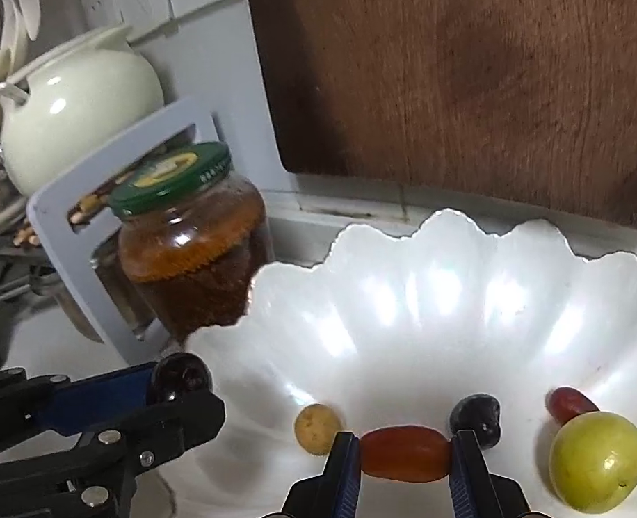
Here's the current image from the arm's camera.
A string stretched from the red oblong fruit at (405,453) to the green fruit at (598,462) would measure 0.097 metres.
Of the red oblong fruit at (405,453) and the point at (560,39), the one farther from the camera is the point at (560,39).
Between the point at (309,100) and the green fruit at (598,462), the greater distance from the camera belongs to the point at (309,100).
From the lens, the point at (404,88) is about 0.231 metres away.
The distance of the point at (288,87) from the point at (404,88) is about 0.085 metres.
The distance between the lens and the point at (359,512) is 0.187 metres.
